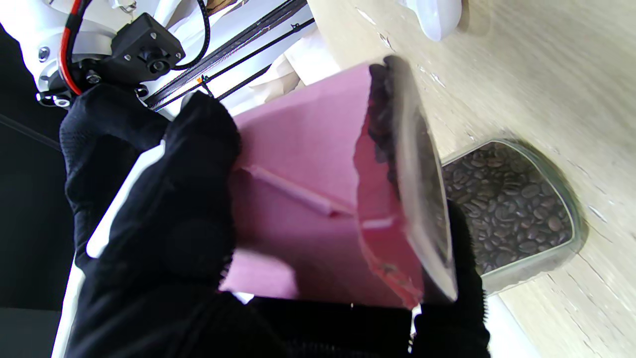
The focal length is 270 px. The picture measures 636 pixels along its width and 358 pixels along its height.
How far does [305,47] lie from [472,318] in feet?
3.555

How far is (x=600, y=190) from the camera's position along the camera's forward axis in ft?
0.526

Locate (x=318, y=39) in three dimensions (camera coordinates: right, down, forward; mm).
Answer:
(40, -539, 1009)

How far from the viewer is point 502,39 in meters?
0.179

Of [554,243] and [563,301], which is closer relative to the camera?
[554,243]

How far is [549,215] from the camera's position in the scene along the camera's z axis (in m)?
0.183

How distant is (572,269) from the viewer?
22.7 centimetres

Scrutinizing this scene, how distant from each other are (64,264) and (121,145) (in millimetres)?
2732

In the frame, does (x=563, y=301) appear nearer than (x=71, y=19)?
No

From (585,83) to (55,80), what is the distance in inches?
12.99

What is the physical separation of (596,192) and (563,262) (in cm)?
6.5

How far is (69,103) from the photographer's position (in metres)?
0.202

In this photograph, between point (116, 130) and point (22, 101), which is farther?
point (22, 101)

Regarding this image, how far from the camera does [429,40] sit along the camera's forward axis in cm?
27.7

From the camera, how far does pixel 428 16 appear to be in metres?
0.197

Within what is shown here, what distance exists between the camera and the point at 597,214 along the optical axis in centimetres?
17.1

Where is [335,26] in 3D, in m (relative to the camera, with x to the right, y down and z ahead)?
(0.069, -0.387, 0.664)

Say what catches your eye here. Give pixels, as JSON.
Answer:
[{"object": "open glass jar", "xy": [512, 209]}]
